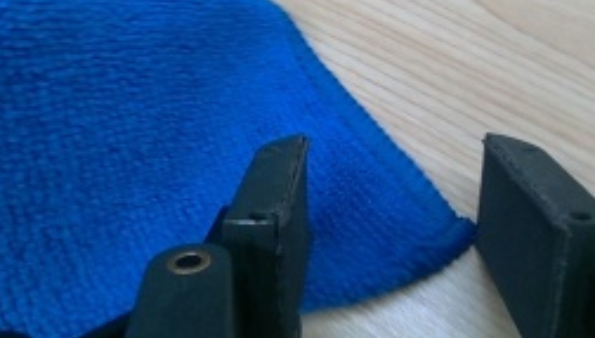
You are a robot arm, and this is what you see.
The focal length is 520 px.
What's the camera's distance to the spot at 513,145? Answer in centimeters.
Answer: 8.6 cm
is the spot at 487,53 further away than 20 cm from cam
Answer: no
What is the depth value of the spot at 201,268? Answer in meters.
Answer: 0.068 m
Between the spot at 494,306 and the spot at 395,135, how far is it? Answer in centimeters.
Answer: 4.4 cm
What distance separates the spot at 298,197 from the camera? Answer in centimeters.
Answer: 8.3 cm
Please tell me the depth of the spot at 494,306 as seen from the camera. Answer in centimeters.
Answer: 10.1 cm
